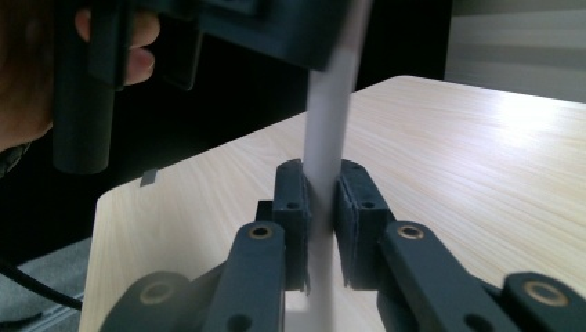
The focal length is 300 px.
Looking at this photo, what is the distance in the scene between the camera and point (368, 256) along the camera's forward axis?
0.080 m

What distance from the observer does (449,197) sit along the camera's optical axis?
0.919ft

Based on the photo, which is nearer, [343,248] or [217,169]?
[343,248]

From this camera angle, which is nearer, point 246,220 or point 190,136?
point 246,220

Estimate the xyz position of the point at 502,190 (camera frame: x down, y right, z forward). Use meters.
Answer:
(0.022, 0.193, 0.273)

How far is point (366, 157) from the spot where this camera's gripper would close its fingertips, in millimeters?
272

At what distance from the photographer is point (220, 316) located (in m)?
0.048

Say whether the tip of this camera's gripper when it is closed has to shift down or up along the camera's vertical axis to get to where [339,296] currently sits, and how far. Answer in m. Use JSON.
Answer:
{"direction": "down", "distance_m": 0.086}

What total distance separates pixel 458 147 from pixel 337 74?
0.325 m

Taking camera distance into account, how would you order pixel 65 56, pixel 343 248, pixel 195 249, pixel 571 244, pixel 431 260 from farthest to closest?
pixel 195 249
pixel 571 244
pixel 65 56
pixel 343 248
pixel 431 260

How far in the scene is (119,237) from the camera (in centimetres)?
32.9

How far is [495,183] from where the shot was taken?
283 mm

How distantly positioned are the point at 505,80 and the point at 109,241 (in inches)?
61.76

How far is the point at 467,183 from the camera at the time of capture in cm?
29.1

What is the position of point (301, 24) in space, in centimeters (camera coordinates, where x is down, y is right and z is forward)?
(-3.6, 0.3, 7.6)

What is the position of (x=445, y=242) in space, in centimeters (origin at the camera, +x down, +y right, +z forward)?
(6.1, 12.2, 23.6)

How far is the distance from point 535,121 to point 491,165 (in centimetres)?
11.9

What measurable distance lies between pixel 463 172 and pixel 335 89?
0.926 ft

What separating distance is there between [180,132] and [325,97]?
116.7 centimetres

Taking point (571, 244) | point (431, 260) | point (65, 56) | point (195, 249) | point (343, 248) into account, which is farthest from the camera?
point (195, 249)

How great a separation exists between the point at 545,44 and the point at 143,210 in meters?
1.490

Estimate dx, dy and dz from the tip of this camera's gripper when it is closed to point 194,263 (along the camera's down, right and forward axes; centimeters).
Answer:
(8.0, -9.7, 15.8)

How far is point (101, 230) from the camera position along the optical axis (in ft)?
1.136

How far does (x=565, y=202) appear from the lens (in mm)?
246

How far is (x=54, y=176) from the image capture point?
3.566 ft

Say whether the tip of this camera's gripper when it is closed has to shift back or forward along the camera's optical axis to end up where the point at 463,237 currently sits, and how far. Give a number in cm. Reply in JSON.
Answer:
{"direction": "forward", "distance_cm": 12.5}

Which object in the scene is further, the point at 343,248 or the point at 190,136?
the point at 190,136
